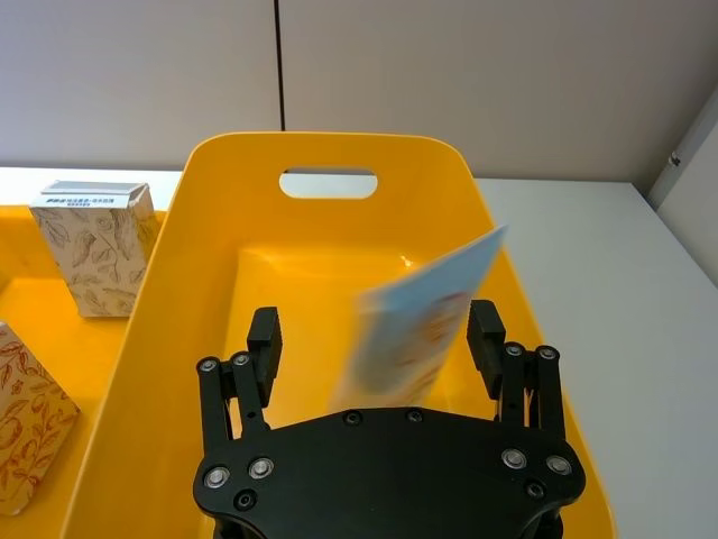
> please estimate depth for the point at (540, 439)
About 11.3 cm.
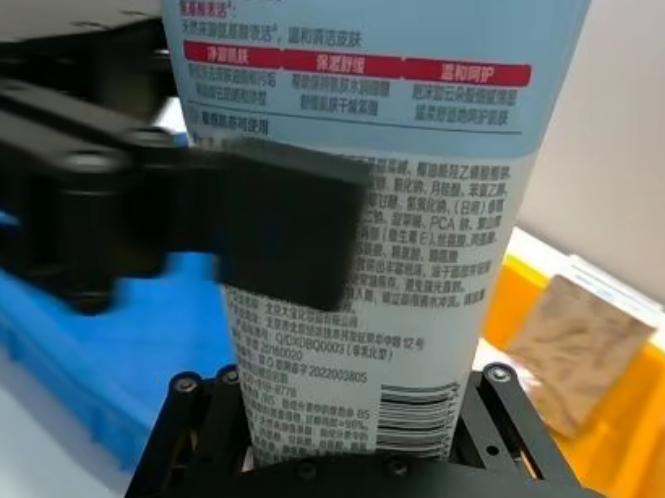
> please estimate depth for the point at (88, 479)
About 32.6 cm.
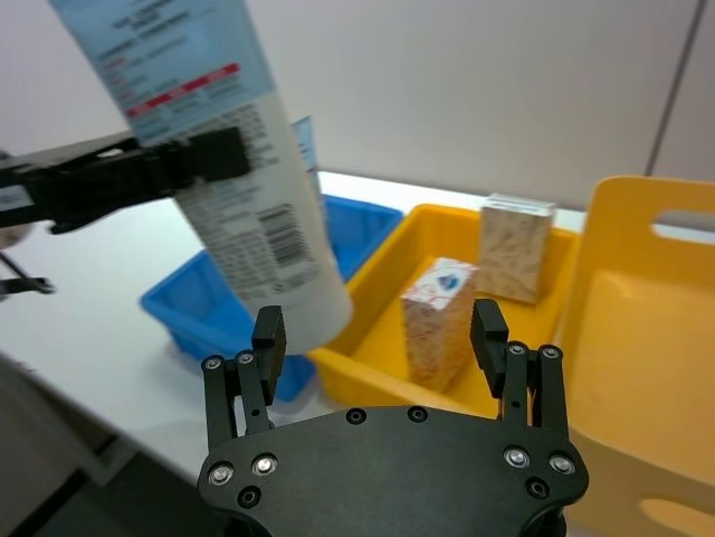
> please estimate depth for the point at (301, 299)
About 24.9 cm.
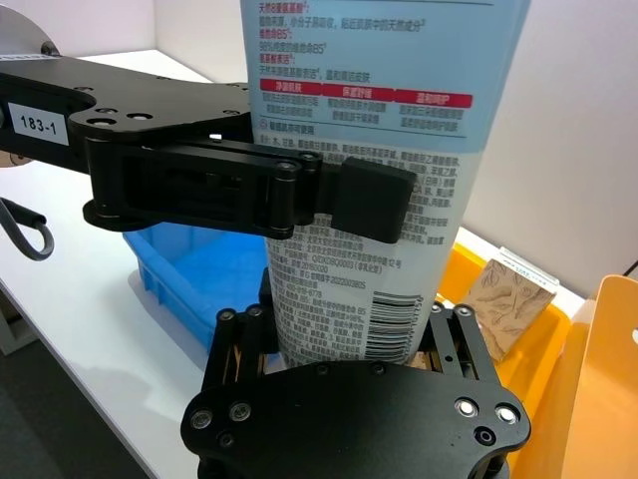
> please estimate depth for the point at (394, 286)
About 11.8 cm.
